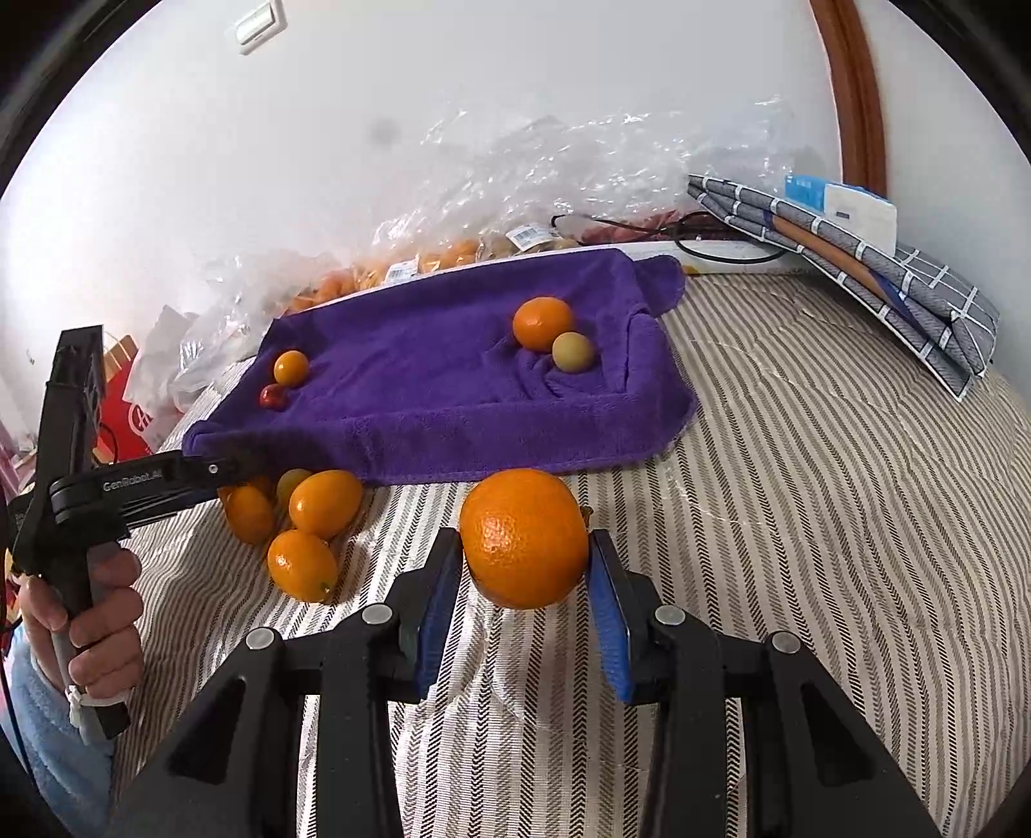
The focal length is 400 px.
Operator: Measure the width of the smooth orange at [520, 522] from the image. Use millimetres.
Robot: 35 mm.
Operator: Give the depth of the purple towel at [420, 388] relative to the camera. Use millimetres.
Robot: 258 mm.
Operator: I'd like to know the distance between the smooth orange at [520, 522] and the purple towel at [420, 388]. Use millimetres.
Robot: 176 mm.
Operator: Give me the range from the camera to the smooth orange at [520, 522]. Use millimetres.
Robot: 105 mm.
